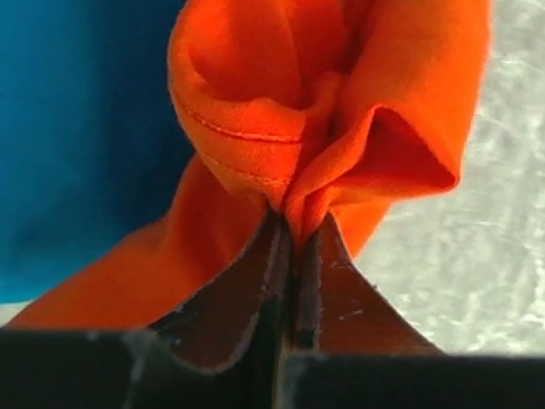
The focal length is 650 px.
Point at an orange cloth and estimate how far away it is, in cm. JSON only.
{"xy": [328, 52], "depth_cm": 17.6}
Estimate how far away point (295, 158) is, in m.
0.143
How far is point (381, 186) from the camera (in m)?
0.148
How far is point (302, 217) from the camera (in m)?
0.137
